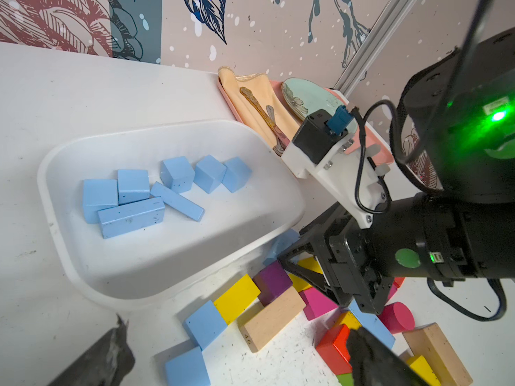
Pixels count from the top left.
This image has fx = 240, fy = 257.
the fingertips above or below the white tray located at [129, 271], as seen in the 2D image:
below
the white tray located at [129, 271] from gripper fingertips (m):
0.168
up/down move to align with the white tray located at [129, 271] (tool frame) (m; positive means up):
-0.068
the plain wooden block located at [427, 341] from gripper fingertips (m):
0.302
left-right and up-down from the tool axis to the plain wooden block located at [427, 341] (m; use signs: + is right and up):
[0.223, -0.169]
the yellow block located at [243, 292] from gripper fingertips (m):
0.152
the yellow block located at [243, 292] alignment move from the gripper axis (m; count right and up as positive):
[0.008, -0.098]
